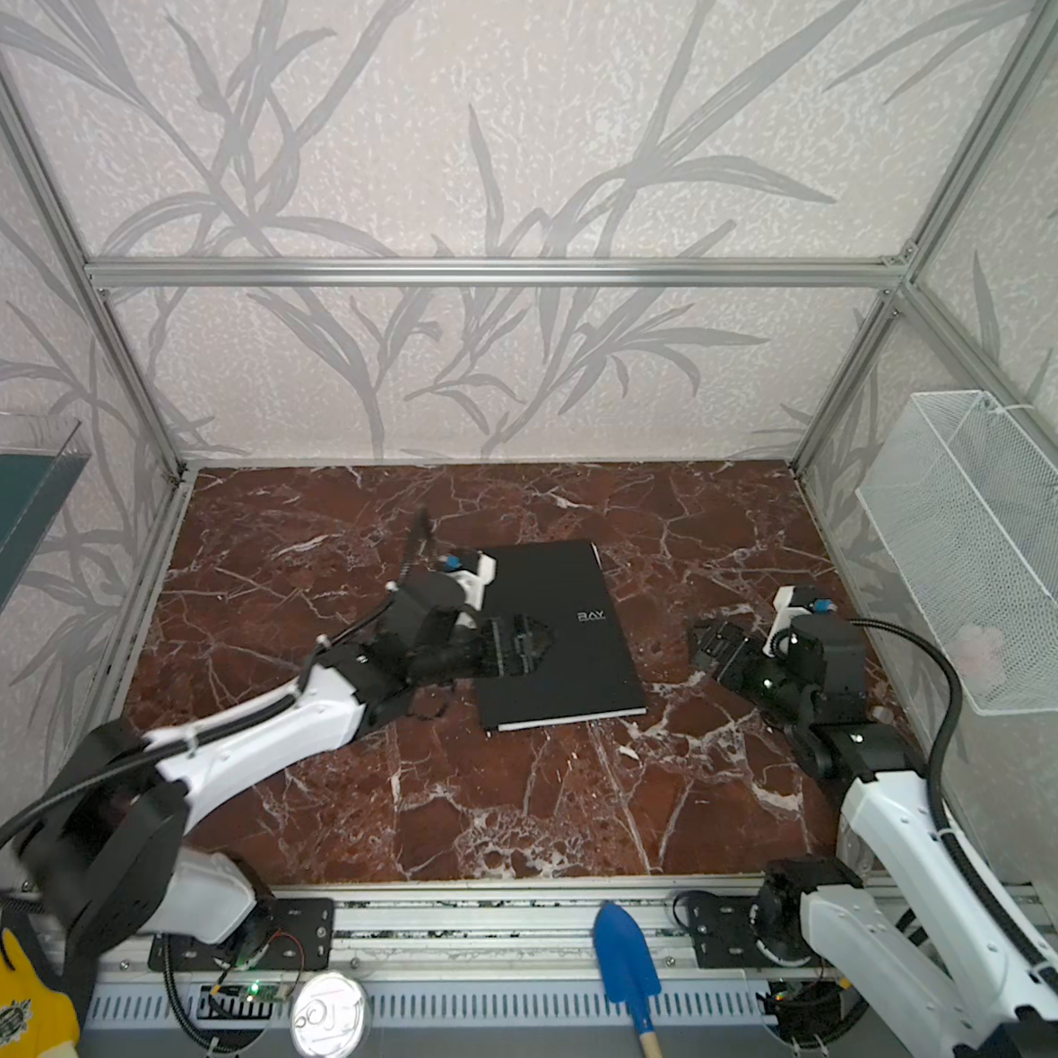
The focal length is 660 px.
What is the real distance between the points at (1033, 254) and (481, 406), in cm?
76.6
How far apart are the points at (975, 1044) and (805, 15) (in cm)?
97.0
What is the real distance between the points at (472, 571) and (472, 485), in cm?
47.3
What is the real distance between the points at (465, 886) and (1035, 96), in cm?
115.6
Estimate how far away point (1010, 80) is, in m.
0.772
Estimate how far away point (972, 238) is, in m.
0.877
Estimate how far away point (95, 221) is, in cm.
91.5
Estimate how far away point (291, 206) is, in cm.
91.0
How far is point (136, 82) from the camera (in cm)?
79.1
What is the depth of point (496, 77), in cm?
79.7
